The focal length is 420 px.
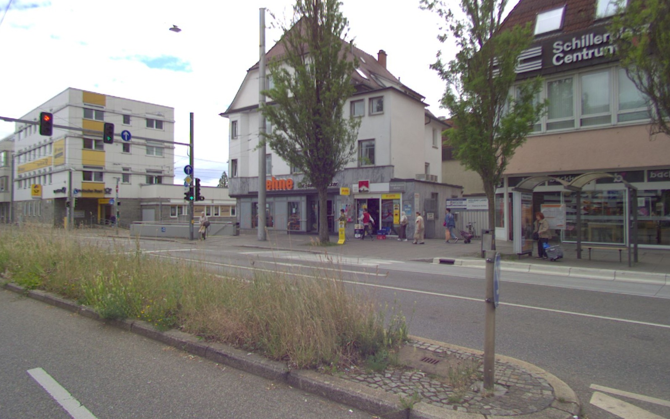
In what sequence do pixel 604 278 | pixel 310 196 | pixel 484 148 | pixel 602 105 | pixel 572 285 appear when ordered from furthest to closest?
pixel 310 196 > pixel 602 105 > pixel 484 148 > pixel 604 278 > pixel 572 285

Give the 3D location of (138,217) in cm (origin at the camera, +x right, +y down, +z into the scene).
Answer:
(-2375, 90, 4934)

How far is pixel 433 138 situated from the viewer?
37.3m

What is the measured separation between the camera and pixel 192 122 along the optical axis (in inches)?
997

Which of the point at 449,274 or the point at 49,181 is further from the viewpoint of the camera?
the point at 49,181

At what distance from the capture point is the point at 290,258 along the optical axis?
15.5m

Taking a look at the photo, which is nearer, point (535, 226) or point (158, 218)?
point (535, 226)

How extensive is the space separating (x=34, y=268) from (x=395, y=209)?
60.1ft

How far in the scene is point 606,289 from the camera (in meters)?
8.98

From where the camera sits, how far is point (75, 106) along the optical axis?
144 feet

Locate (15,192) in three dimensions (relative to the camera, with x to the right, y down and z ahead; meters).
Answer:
(-46.31, -2.35, 58.04)

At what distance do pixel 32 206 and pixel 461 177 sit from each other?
5297 cm

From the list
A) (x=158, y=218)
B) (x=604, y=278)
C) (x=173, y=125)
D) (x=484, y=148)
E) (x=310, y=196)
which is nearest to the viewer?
(x=604, y=278)

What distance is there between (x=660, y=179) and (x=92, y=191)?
48.8 metres

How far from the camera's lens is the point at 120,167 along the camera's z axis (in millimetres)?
47618

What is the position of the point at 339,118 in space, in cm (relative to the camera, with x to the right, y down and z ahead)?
(22, -437, 2069)

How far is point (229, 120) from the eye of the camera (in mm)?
32369

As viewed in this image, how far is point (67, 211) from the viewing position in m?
43.4

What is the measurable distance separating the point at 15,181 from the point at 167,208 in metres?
29.1

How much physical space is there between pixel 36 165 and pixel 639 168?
2395 inches

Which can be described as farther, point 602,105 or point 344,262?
point 602,105

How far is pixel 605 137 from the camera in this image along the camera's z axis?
673 inches

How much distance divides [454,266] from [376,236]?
38.9 feet
